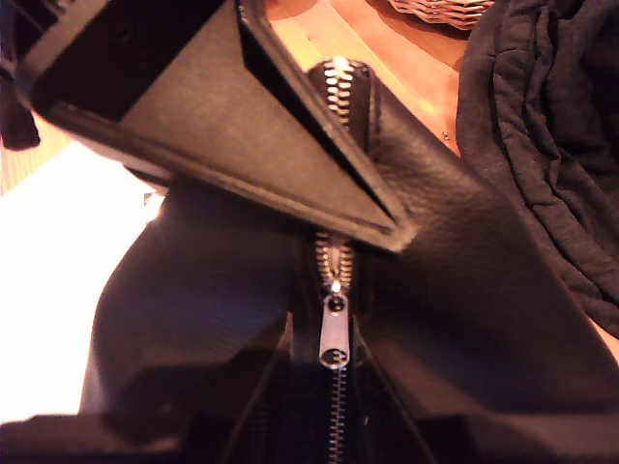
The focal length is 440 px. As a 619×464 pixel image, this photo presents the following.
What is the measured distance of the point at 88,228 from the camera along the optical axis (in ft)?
0.908

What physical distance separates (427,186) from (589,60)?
25.2 cm

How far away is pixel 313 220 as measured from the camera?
0.336ft

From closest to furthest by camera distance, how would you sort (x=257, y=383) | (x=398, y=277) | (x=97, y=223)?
1. (x=257, y=383)
2. (x=398, y=277)
3. (x=97, y=223)

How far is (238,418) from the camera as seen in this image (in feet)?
0.249

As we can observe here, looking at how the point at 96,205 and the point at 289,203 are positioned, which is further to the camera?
the point at 96,205

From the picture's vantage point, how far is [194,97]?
0.327 ft

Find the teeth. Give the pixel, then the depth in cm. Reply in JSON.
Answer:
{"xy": [339, 81], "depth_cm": 11.0}

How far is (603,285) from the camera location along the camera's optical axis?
0.820 feet

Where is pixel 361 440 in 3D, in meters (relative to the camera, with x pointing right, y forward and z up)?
(0.012, 0.118, -0.055)

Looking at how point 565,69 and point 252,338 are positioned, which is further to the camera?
point 565,69

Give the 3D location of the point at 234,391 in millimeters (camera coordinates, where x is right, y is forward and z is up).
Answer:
(-16, 86, -31)

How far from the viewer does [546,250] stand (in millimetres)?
269

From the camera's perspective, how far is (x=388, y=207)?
10.6cm

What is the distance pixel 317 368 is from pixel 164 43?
0.086 metres

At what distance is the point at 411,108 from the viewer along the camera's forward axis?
0.353 metres

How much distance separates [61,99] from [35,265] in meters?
0.213
